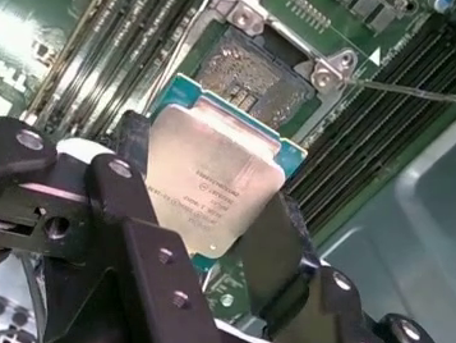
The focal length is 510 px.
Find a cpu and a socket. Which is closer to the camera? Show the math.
Cpu: pixel (211, 172), depth ≈ 14.7 cm
Socket: pixel (263, 68), depth ≈ 23.1 cm
Comparison: 14.7 < 23.1
Closer: cpu
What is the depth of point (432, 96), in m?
0.23
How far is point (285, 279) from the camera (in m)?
0.13
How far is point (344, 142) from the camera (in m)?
0.25
